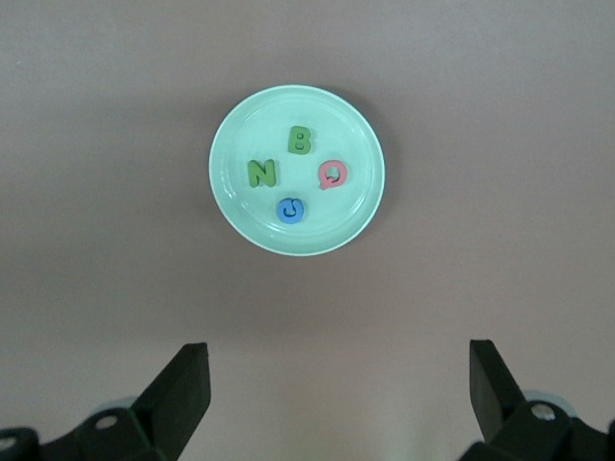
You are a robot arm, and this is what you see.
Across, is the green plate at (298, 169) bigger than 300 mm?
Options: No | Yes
No
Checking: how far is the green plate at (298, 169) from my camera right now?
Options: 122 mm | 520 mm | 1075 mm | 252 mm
520 mm
